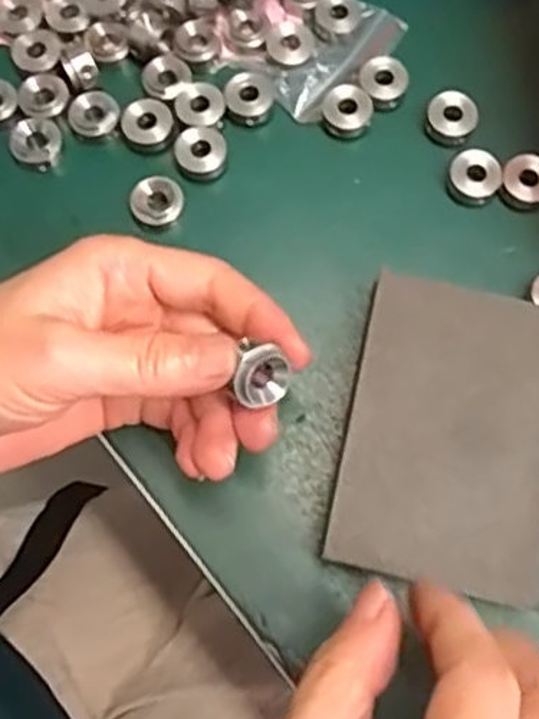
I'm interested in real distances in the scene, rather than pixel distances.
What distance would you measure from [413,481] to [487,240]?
0.102m

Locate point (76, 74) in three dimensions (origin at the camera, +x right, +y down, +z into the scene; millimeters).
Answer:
(-77, -114, 311)

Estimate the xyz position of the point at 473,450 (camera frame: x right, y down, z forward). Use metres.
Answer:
(0.066, 0.028, 0.264)

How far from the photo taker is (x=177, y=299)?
0.832 ft

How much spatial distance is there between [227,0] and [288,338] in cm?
16.2

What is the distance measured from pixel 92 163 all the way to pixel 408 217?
128 millimetres

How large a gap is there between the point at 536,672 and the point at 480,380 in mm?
94

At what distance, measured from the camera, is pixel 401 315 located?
0.275 metres

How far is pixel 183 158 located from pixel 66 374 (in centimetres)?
11.4

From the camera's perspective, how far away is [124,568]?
506 millimetres

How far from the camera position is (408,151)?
0.313m

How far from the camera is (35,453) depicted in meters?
0.268

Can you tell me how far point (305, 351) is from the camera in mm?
247

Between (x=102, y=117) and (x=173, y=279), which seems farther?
(x=102, y=117)

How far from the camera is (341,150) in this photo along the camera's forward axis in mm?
315

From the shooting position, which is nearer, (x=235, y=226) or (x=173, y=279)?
(x=173, y=279)

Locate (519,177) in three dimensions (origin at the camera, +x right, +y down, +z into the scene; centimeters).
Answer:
(9.6, -7.1, 30.0)

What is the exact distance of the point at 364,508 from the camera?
0.260 meters

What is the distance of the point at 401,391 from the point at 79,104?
0.555 ft

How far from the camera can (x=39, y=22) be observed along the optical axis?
320 millimetres
